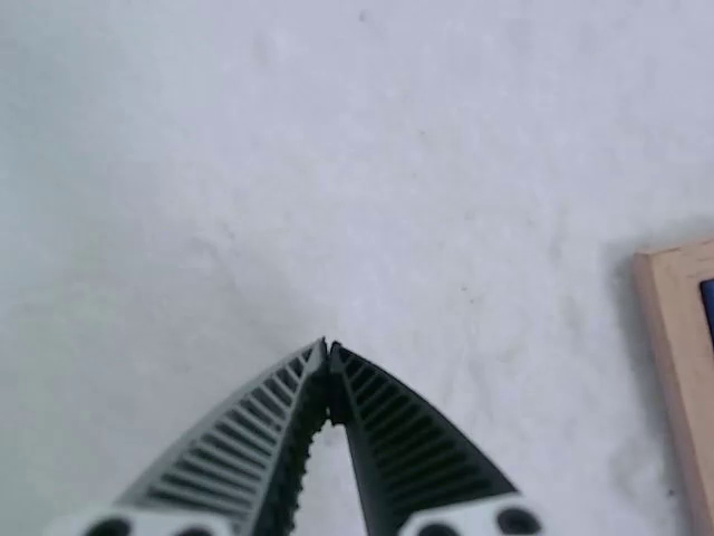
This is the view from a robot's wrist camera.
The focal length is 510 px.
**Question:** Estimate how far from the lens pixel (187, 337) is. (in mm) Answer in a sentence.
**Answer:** From the viewpoint of this photo, pixel (187, 337) is 132 millimeters away.

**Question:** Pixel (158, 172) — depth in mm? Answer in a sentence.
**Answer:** The distance from the camera to pixel (158, 172) is 127 millimeters.

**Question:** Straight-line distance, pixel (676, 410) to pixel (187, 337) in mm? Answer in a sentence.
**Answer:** Pixel (676, 410) and pixel (187, 337) are 122 millimeters apart.

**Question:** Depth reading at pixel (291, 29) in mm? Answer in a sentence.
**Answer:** Looking through the camera, pixel (291, 29) is about 120 millimeters away.

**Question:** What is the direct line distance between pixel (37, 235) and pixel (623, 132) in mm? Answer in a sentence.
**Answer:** A straight line from pixel (37, 235) to pixel (623, 132) would be 145 millimeters long.

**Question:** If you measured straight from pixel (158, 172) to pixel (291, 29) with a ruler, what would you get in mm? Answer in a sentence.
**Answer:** Measured point to point, pixel (158, 172) and pixel (291, 29) are 47 millimeters apart.

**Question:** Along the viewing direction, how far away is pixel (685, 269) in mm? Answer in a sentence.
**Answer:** Measured from the camera, pixel (685, 269) is 116 millimeters away.

